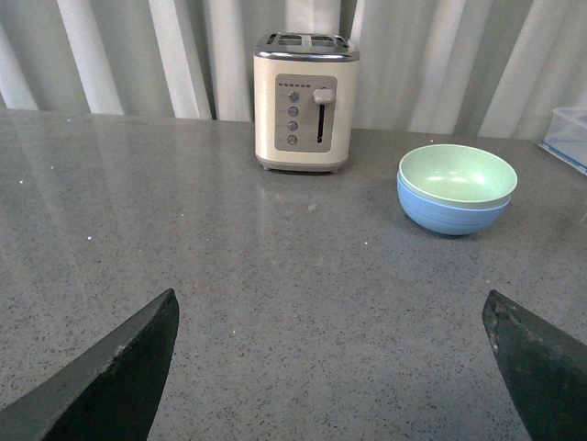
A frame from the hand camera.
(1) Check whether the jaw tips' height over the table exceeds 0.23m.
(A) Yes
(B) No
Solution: (B) No
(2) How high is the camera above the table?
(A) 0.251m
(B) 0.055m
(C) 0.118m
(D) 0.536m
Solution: (A) 0.251m
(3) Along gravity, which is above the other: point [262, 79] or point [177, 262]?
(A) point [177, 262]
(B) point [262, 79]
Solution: (B) point [262, 79]
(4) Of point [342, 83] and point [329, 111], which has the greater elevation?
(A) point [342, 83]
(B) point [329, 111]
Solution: (A) point [342, 83]
